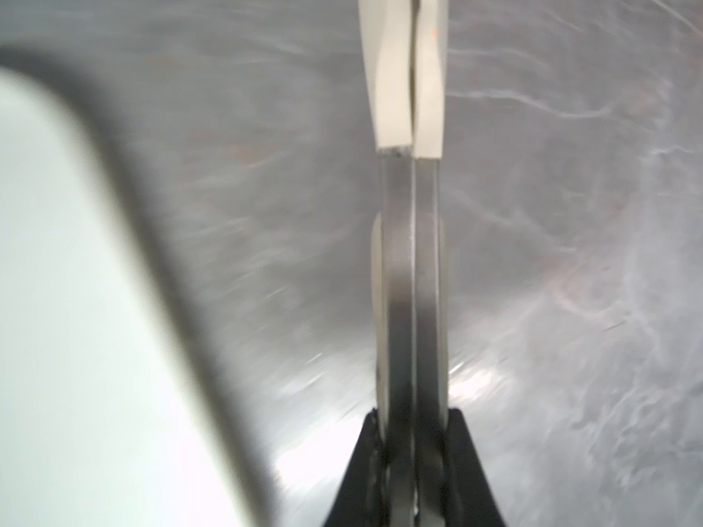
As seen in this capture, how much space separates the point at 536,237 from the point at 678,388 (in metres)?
0.101

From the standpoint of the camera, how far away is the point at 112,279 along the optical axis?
0.463 feet

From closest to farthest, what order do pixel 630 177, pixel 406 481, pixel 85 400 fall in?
pixel 406 481
pixel 630 177
pixel 85 400

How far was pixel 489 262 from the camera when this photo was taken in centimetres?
13.0

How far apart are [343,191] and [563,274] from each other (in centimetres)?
10.3

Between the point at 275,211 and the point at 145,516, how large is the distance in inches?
5.09

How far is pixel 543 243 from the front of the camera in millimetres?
126

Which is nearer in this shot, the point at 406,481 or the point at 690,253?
the point at 406,481

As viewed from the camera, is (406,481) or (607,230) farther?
(607,230)

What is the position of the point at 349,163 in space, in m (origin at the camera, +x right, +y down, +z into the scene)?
(0.001, -0.039, 0.131)

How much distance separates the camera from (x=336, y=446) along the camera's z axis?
145 millimetres

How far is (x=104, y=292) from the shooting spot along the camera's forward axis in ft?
0.466

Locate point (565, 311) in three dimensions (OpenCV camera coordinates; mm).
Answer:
(98, 21, 128)

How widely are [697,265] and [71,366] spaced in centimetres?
27.1

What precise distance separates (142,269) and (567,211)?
17.8 cm

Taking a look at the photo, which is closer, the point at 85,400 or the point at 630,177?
the point at 630,177

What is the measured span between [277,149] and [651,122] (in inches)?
6.45

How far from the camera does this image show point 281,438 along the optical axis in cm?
14.7

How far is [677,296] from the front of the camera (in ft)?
0.400

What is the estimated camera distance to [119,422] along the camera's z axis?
0.148m

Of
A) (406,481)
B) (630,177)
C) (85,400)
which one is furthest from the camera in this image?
(85,400)

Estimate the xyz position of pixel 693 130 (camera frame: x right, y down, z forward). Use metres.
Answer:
(0.155, -0.057, 0.113)

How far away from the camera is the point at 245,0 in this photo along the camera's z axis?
12.9cm
